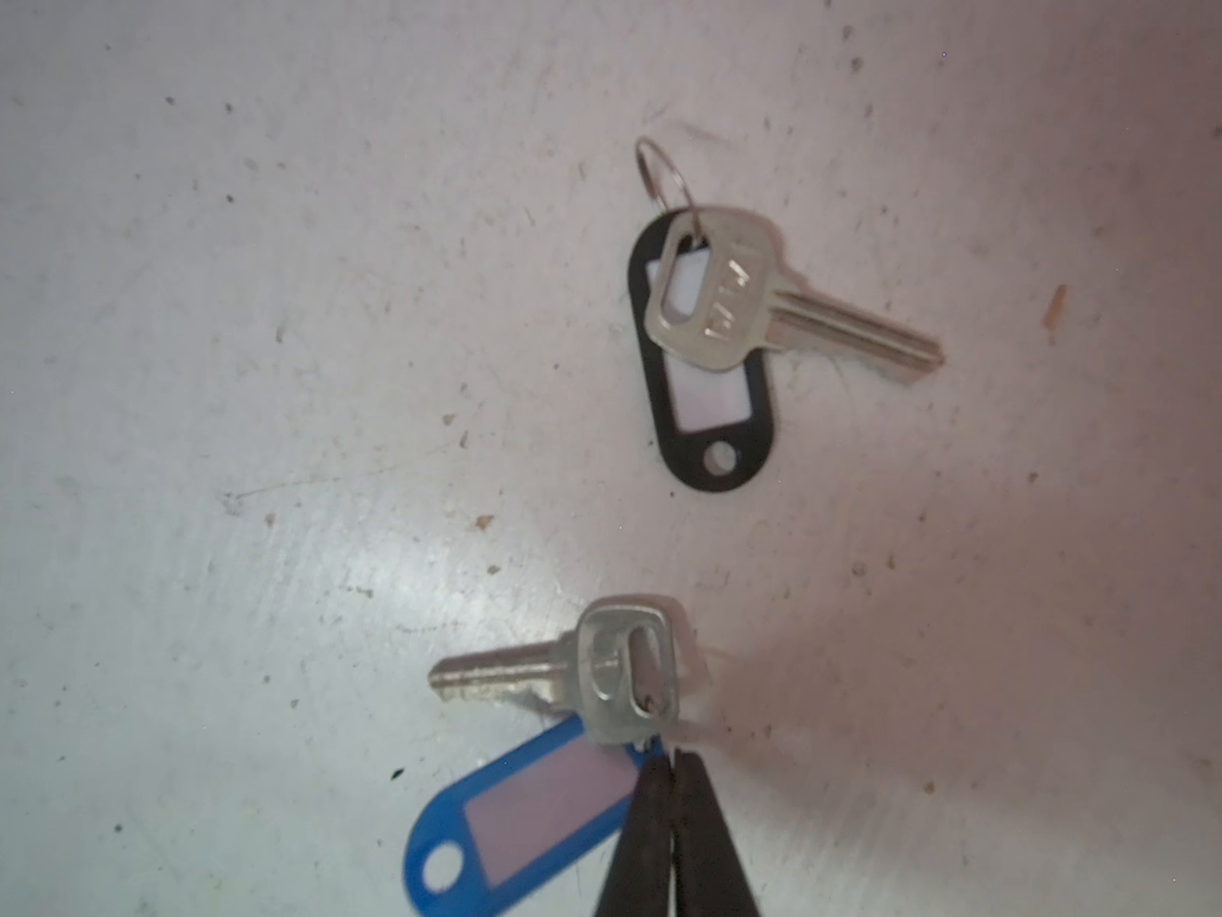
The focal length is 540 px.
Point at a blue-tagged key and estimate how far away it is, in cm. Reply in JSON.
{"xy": [506, 827], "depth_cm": 11.0}
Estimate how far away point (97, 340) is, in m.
0.11
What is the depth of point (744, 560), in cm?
10.7
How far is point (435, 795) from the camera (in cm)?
11.9
